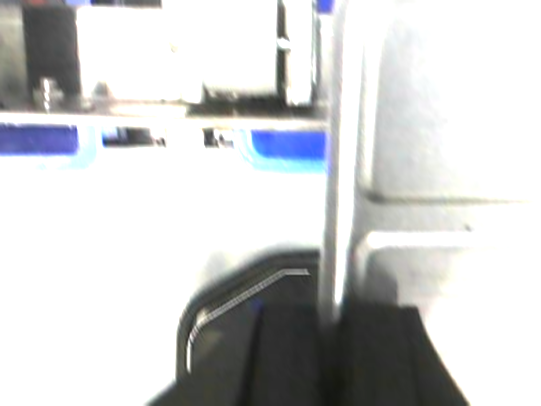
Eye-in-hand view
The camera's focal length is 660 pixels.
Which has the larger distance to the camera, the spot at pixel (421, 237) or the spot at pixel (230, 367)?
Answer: spot at pixel (421, 237)
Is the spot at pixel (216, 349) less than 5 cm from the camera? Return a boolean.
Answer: false
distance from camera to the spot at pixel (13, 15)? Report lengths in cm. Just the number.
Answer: 22.5
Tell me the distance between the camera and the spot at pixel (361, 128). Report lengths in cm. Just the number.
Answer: 11.6
